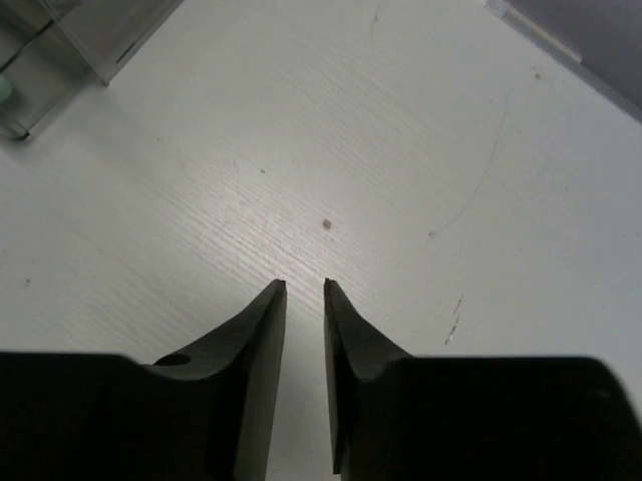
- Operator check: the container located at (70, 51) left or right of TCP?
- Left, judging by the image.
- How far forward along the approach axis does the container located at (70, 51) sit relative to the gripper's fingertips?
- It's 6.4 in.
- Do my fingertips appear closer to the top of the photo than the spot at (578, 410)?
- Yes.
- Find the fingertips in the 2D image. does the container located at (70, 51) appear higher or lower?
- In the 2D image, the container located at (70, 51) appears higher than the fingertips.
